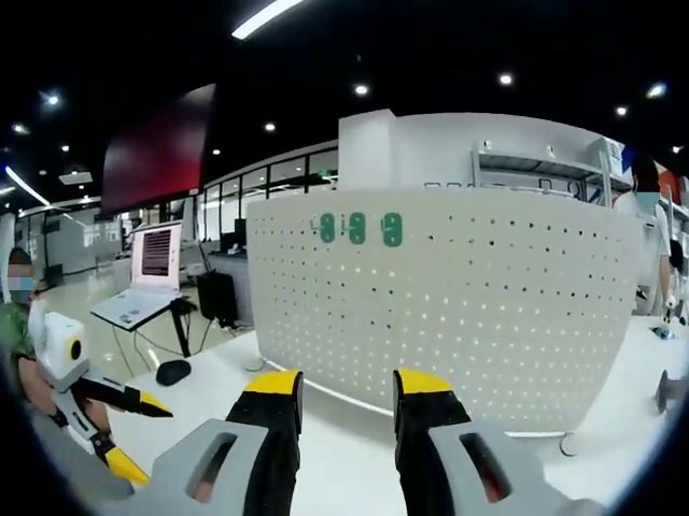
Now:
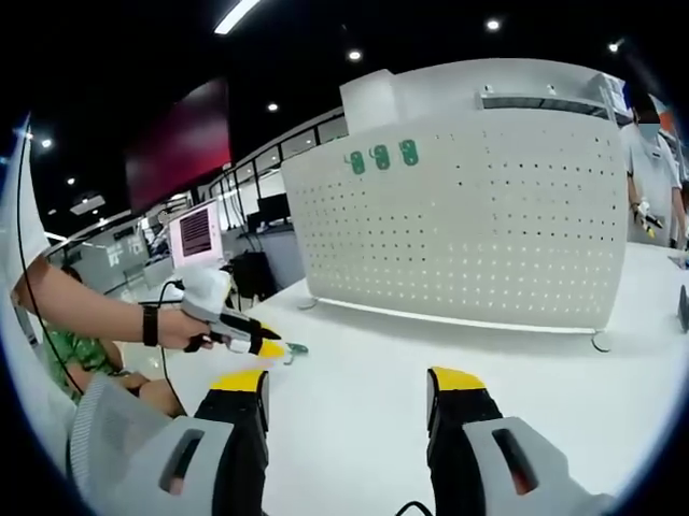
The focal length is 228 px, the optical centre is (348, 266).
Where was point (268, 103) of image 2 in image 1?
[266, 123]
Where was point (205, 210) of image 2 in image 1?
[168, 231]
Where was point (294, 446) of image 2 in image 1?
out of view
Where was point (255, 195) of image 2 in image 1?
[235, 213]
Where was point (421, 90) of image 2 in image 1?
[419, 138]
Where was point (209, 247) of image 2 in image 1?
[166, 273]
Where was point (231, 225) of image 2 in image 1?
[207, 237]
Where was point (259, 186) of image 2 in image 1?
[241, 204]
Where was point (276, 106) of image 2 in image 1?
[273, 127]
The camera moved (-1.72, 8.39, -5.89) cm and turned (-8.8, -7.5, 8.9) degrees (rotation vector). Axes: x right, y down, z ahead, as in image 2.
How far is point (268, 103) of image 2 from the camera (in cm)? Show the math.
Match in image 1: (266, 123)
Lens distortion: too large to triangulate
Depth ≈ 290.2 cm
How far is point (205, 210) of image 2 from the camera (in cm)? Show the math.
Match in image 1: (168, 231)
Lens distortion: too large to triangulate
Depth ≈ 70.9 cm
